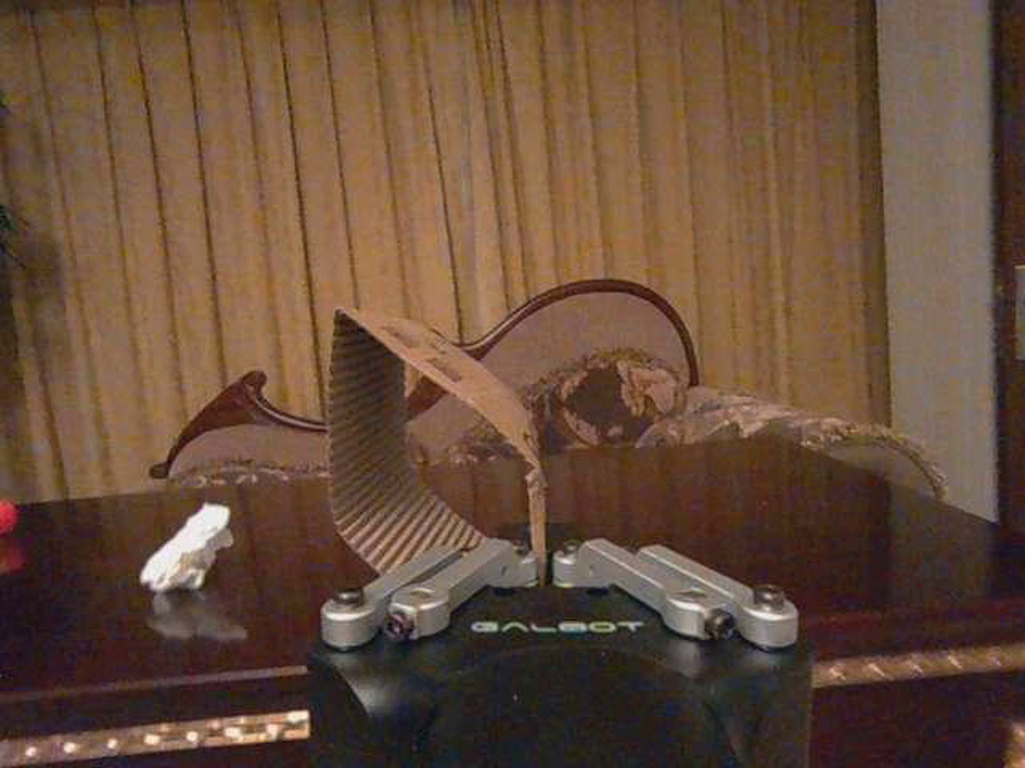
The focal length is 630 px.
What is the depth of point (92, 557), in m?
0.537
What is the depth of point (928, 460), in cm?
111.4
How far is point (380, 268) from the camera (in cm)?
242.6
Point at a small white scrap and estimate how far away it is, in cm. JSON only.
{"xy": [188, 546], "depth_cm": 44.2}
